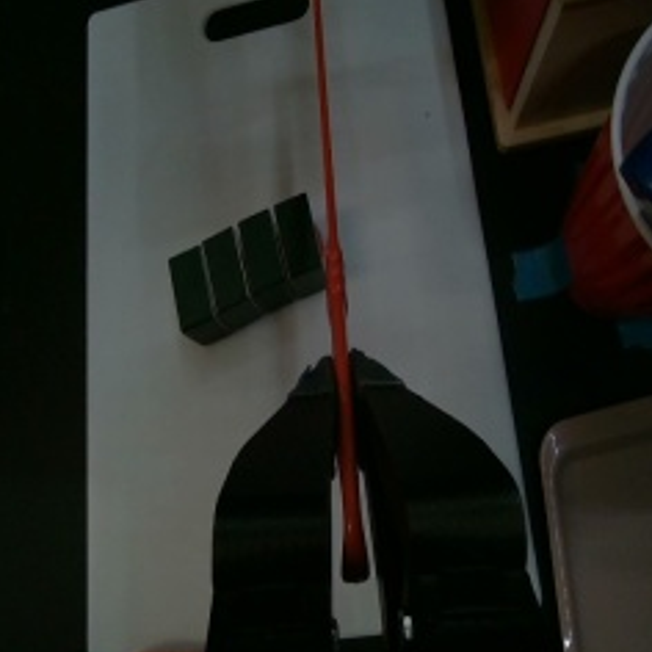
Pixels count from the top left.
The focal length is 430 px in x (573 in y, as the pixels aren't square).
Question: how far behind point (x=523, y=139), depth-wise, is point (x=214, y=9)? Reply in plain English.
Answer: Approximately 6.4 cm.

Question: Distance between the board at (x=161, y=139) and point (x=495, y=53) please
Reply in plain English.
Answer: Approximately 24.2 cm.

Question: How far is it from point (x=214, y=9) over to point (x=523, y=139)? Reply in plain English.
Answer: The distance is about 24.4 cm.

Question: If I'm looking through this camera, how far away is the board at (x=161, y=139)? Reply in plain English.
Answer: I'd say 32.5 cm.

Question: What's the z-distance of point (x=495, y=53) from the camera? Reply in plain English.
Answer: Estimated at 28.2 cm.

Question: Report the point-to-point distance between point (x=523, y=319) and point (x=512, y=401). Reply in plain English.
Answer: I'd say 4.0 cm.

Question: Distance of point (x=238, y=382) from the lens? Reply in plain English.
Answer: 28.6 cm.

